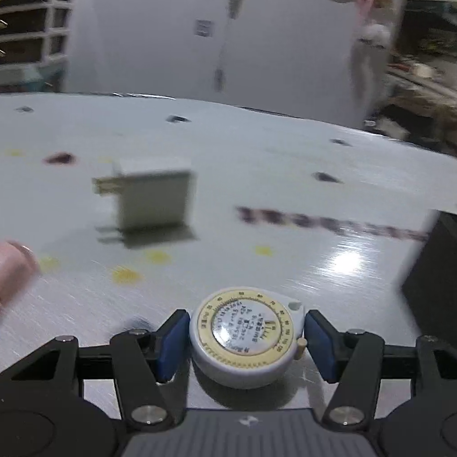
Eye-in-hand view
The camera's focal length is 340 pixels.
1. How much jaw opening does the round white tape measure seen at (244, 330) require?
approximately 4.3 centimeters
